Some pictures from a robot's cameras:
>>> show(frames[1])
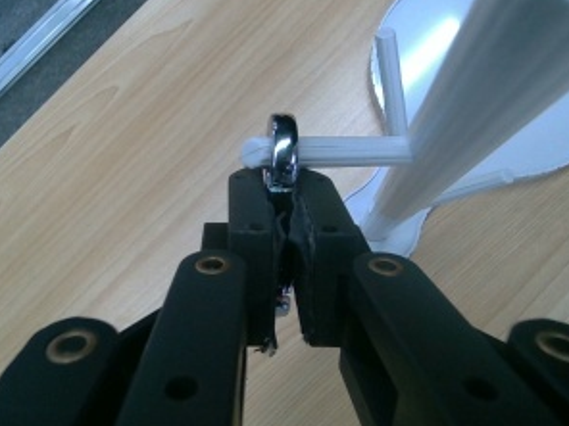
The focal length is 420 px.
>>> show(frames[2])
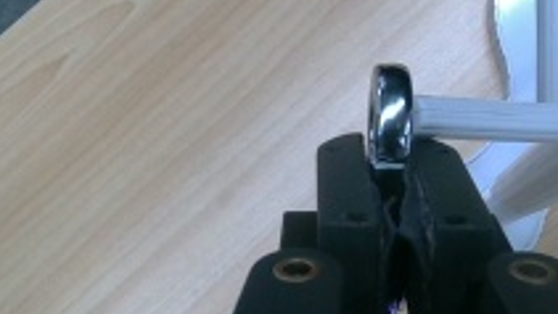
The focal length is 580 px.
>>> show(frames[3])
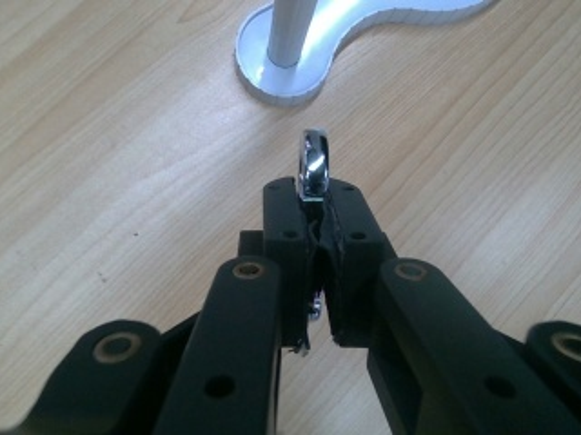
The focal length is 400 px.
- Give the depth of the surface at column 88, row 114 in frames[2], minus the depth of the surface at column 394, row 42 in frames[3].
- 91 millimeters
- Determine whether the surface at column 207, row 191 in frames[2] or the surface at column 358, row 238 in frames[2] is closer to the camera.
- The surface at column 358, row 238 in frames[2]
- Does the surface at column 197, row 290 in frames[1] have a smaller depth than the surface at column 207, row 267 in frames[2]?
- Yes
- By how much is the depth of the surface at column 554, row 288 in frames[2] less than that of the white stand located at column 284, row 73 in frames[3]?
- 162 millimeters
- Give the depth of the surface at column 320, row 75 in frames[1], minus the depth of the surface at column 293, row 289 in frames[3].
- 240 millimeters
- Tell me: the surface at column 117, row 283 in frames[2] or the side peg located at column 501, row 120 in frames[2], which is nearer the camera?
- The side peg located at column 501, row 120 in frames[2]
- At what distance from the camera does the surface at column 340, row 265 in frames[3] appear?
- 86 millimeters
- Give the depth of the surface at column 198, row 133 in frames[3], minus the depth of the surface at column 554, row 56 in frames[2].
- 79 millimeters
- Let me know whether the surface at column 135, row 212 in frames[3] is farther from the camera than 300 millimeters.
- No
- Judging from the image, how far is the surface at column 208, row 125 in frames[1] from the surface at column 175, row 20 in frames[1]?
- 103 millimeters
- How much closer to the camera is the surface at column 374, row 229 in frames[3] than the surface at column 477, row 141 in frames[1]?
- 27 millimeters
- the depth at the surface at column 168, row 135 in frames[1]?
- 332 millimeters
